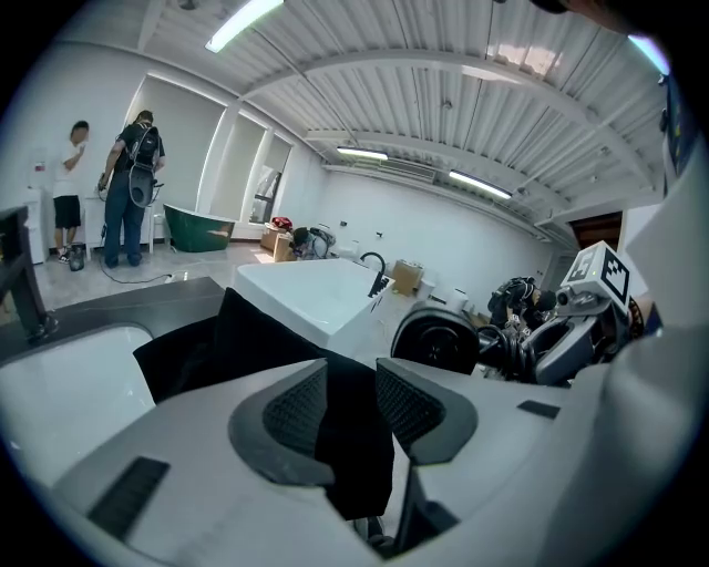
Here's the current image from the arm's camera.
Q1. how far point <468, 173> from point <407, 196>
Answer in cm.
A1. About 162 centimeters

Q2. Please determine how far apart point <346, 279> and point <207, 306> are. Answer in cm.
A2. About 161 centimeters

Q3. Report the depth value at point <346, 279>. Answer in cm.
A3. About 187 centimeters

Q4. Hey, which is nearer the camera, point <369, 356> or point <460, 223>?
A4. Point <369, 356>

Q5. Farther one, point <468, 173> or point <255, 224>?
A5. Point <255, 224>

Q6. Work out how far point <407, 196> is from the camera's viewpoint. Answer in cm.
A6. About 403 centimeters

